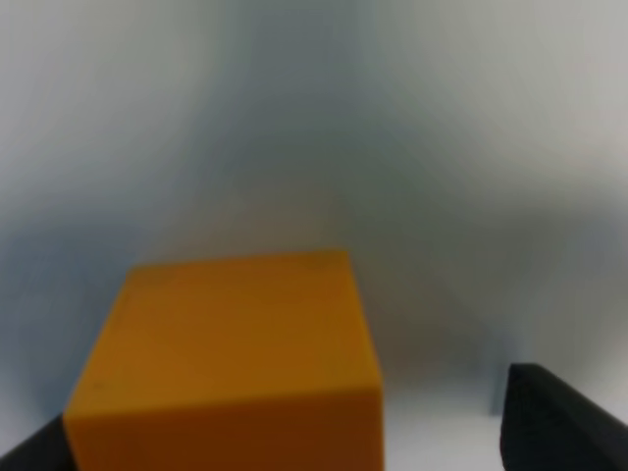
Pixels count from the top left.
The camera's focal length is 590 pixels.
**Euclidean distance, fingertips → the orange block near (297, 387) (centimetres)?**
4.0cm

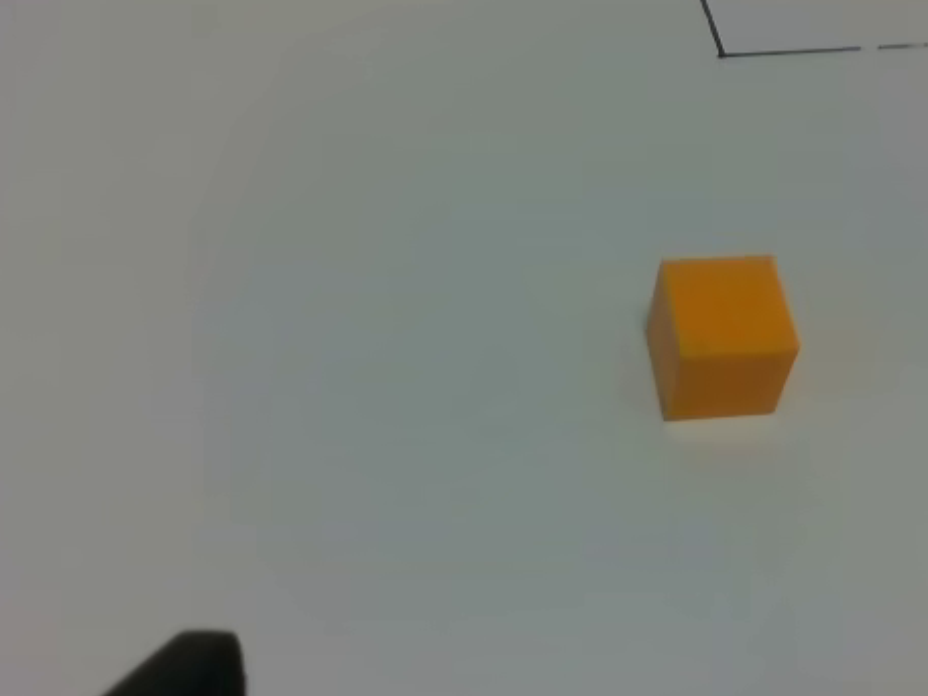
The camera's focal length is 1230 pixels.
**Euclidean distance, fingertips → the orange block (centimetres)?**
27.5cm

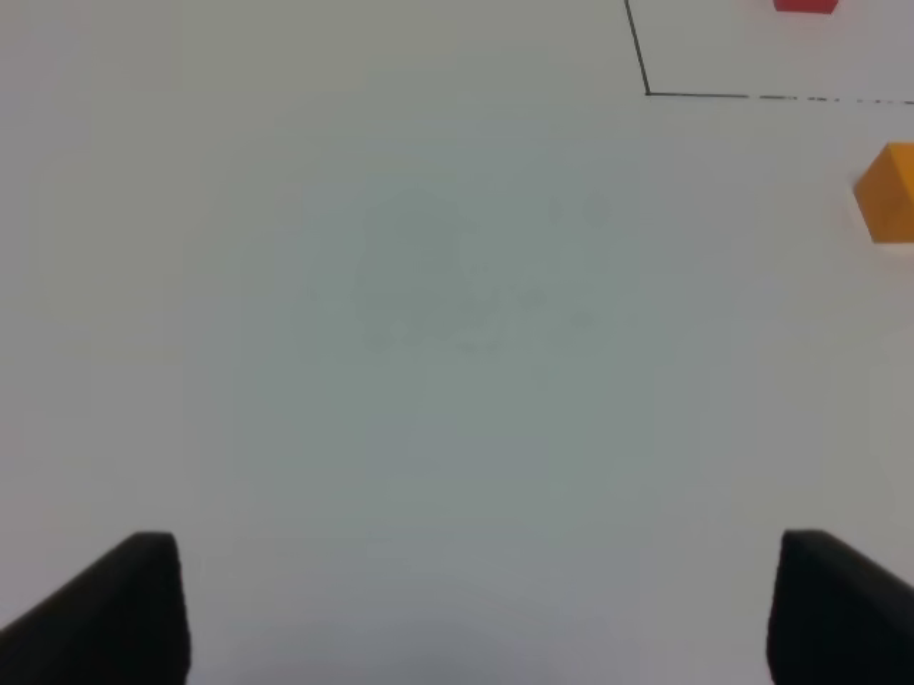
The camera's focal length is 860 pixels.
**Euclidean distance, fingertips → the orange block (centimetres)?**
44.9cm

